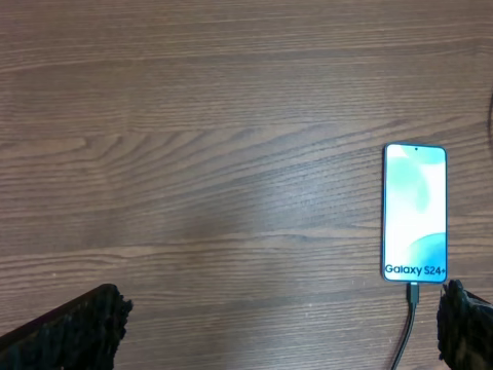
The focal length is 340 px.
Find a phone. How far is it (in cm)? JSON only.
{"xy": [414, 253], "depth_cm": 37.7}
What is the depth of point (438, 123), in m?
0.408
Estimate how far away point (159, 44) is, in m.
0.391
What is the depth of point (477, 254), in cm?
39.2
